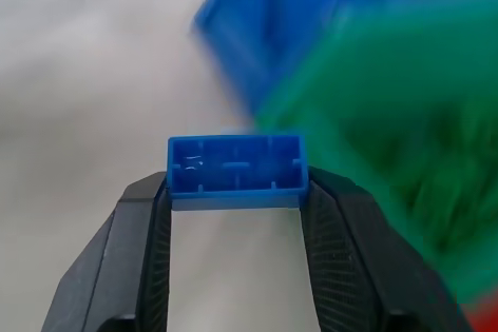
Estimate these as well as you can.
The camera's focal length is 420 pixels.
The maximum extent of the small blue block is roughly 3.2 cm.
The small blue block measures 1.7 cm across.
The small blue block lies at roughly 9.7 cm from the camera.
